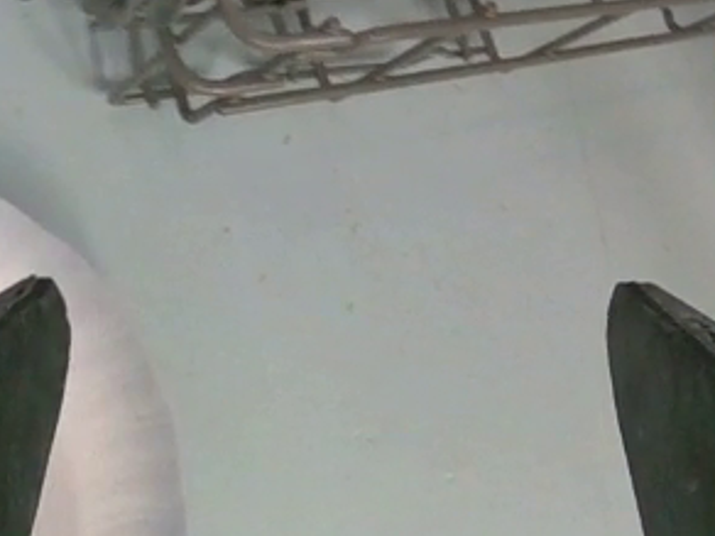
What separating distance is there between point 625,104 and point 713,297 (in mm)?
99

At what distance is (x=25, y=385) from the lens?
0.131 m

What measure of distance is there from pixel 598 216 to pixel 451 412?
11.9 centimetres

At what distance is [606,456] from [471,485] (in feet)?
0.236

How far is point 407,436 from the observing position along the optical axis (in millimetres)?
380

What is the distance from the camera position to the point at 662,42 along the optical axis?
45.2 centimetres

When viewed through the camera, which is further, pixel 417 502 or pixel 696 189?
pixel 696 189

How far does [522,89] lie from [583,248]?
72mm

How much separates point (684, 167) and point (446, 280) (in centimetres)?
15.9

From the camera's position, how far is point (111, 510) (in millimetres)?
290

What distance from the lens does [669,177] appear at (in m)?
0.486

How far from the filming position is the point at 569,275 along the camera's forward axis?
1.440 feet

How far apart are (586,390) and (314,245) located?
138mm

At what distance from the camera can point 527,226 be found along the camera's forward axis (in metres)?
0.430

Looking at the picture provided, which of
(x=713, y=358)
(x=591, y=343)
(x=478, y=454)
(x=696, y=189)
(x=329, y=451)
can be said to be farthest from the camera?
(x=696, y=189)

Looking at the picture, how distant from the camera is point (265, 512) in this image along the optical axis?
1.131 ft

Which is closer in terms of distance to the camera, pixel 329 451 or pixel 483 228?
pixel 329 451

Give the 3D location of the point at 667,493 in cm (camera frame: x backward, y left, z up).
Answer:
(-12.7, -3.6, -2.6)

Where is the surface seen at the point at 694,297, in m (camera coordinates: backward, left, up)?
(-0.483, -0.153, -0.013)

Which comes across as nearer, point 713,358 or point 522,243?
point 713,358

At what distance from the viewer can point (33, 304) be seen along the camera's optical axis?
13.5 cm

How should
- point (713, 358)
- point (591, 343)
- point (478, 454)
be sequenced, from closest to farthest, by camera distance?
point (713, 358)
point (478, 454)
point (591, 343)

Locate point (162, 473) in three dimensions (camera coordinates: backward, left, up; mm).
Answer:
(-296, 54, -56)
